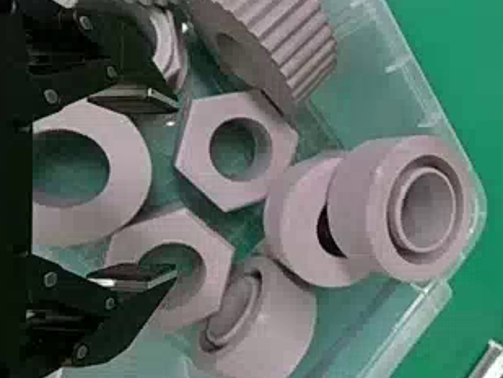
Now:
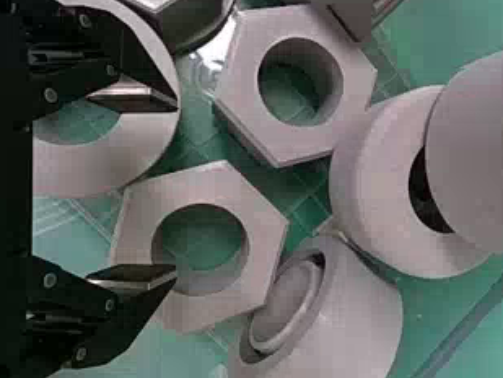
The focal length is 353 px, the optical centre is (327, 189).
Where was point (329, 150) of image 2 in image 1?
[263, 197]
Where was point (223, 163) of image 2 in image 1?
[186, 212]
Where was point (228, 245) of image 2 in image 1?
[187, 264]
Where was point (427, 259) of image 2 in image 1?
[330, 275]
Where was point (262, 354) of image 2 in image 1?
[218, 347]
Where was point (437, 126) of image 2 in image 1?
[333, 191]
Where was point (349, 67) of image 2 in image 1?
[277, 136]
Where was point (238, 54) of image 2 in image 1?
[193, 132]
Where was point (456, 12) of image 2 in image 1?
[354, 96]
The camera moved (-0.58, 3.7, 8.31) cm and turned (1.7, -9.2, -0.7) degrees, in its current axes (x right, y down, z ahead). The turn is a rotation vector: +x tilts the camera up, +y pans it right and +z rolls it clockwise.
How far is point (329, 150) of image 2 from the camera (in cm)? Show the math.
In image 1: (263, 197)
Lens distortion: small
Corrected for the turn = (263, 197) rotated by (-1.7, 9.2, 0.7) degrees = (320, 207)
Parallax in y = 207 − 150 = 57 px
Pixels from centre = 207 − 189 = 18 px
Depth = (focal length × move down − pixels from centre × move ahead) ÷ parallax = (353 × 3.7 − 18 × 8.31) ÷ 57 = (1306.1 − 149.58) ÷ 57 = 1156.52 ÷ 57 = 20.3 cm
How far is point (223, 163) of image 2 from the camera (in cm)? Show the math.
In image 1: (186, 212)
Lens distortion: small
Corrected for the turn = (186, 212) rotated by (-1.7, 9.2, 0.7) degrees = (248, 220)
Parallax in y = 220 − 163 = 57 px
Pixels from centre = 220 − 189 = 31 px
Depth = (focal length × move down − pixels from centre × move ahead) ÷ parallax = (353 × 3.7 − 31 × 8.31) ÷ 57 = (1306.1 − 257.61) ÷ 57 = 1048.49 ÷ 57 = 18.4 cm
